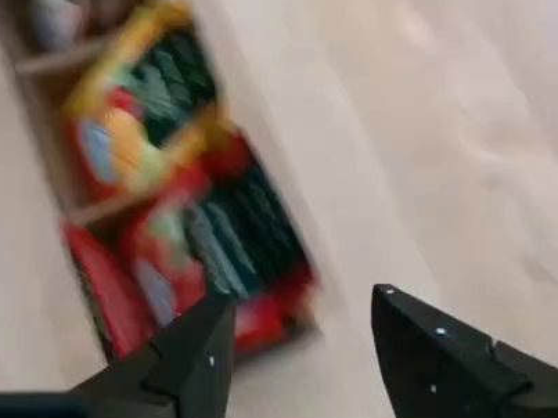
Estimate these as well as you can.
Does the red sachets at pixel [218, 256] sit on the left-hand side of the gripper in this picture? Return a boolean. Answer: True
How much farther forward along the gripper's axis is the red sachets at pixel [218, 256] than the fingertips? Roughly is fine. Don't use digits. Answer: Six centimetres
